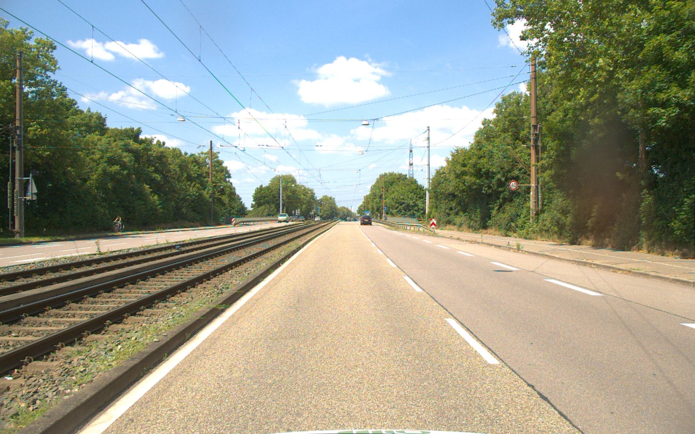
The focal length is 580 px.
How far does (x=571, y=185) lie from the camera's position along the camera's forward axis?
107ft

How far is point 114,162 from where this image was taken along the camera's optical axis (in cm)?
5818

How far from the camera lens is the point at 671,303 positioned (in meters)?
11.0

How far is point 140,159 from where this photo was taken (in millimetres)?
68148

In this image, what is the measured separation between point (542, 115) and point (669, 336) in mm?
33628

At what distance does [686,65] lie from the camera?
19293 mm

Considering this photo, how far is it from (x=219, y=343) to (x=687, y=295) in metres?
10.1

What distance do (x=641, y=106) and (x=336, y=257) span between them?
11.9m

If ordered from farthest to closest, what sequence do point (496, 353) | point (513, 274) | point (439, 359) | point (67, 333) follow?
point (513, 274)
point (67, 333)
point (496, 353)
point (439, 359)

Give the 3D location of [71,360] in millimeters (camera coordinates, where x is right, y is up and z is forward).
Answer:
(-2955, -1468, 6121)

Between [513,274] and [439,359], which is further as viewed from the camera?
[513,274]

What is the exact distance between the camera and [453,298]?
10989mm

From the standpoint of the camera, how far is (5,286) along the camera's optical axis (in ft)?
42.3

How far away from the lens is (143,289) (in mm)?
12348

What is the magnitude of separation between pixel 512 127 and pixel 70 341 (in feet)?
138

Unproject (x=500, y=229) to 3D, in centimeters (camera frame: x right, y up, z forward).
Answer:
(1109, -115, 4397)

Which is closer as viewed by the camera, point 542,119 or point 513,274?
point 513,274

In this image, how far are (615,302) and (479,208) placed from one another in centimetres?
3917

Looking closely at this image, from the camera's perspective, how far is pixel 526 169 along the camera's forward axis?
39.5 meters

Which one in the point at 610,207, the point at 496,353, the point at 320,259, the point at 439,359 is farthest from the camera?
the point at 610,207

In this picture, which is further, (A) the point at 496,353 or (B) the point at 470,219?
(B) the point at 470,219

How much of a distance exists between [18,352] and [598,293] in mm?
10585

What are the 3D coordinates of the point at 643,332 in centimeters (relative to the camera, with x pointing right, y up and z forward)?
(400, -156, 807)
